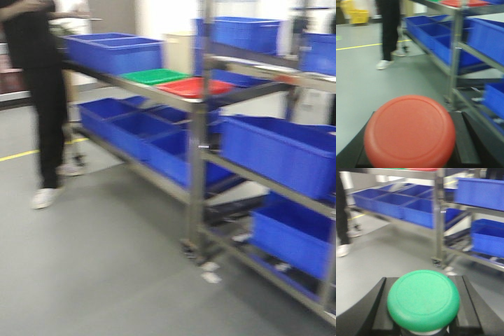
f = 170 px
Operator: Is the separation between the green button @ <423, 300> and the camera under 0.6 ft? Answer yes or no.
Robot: yes
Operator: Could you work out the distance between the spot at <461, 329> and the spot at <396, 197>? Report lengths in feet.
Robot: about 7.0 ft
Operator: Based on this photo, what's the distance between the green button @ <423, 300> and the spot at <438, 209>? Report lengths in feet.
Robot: about 4.4 ft
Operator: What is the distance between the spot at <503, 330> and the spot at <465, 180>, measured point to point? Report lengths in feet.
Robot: about 3.9 ft
